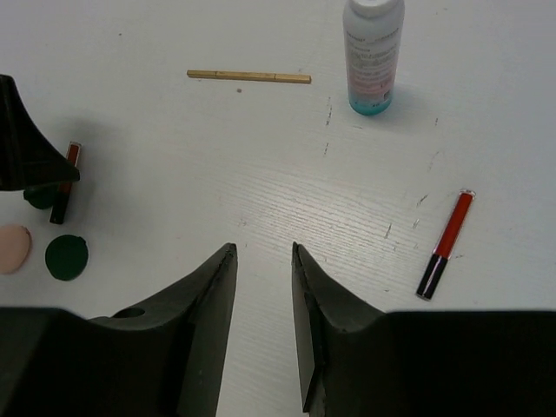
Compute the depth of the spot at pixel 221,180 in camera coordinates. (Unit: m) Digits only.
0.372
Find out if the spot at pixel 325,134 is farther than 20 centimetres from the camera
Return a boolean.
true
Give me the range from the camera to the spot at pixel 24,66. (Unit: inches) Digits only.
19.2
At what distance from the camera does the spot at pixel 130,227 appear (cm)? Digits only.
38.5
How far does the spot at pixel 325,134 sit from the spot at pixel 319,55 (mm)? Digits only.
97
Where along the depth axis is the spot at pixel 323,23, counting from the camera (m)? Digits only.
0.387
